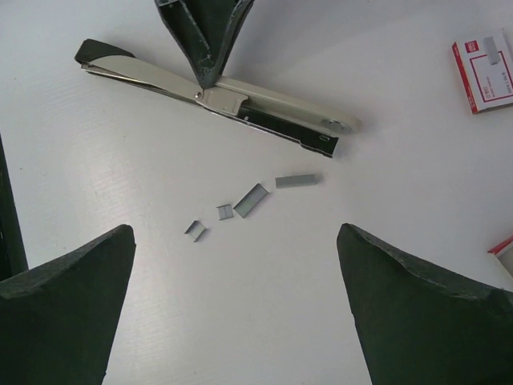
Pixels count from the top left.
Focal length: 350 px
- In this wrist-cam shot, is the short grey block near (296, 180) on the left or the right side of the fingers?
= right
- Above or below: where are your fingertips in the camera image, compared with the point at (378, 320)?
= above
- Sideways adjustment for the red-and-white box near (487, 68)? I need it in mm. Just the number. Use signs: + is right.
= 219
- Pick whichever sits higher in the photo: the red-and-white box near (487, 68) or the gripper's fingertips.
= the red-and-white box near (487, 68)
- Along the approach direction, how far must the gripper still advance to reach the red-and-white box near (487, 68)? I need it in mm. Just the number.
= 189
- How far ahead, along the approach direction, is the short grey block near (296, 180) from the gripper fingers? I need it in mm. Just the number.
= 128
